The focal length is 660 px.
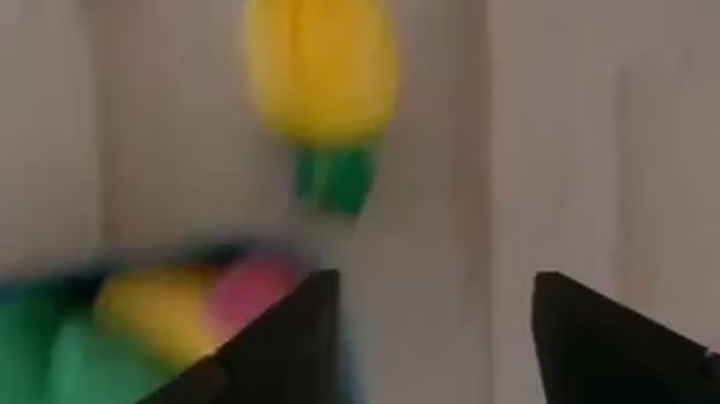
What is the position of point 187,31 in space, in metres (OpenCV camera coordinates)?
(-0.061, -0.060, 0.232)

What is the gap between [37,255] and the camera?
238 millimetres

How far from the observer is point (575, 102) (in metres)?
0.238

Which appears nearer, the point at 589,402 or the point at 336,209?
the point at 589,402

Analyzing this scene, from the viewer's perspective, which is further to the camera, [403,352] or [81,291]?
[403,352]

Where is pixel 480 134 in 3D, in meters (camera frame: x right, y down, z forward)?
(0.044, -0.025, 0.238)

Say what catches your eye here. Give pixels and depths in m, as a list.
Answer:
- green stem [334,180]: 0.213 m

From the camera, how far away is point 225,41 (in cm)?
23.3

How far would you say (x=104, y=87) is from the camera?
0.233 m

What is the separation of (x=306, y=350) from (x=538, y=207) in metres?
0.180

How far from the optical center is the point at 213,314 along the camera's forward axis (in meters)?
0.194

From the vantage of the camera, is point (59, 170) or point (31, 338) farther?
point (59, 170)

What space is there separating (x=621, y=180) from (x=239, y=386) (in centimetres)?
20.8

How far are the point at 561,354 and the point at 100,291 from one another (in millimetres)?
164

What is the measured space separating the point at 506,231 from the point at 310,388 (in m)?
0.174

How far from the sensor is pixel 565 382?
0.092m

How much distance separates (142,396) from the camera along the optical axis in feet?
0.622

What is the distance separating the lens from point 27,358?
193mm
